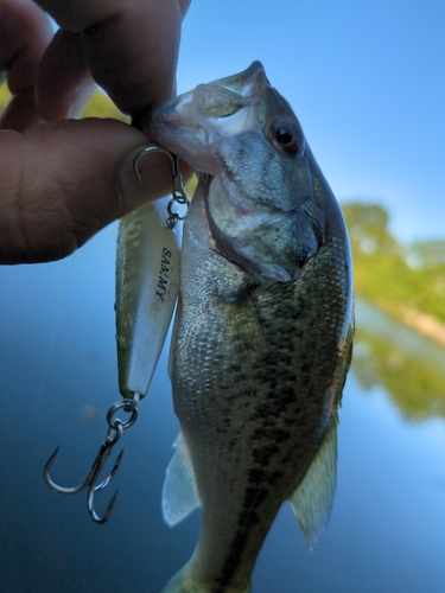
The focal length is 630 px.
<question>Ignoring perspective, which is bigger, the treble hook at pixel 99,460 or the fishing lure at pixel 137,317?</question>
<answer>The fishing lure</answer>
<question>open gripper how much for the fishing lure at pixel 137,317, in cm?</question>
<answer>Around 1.2 cm</answer>
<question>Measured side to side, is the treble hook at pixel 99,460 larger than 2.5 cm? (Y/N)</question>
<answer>N</answer>
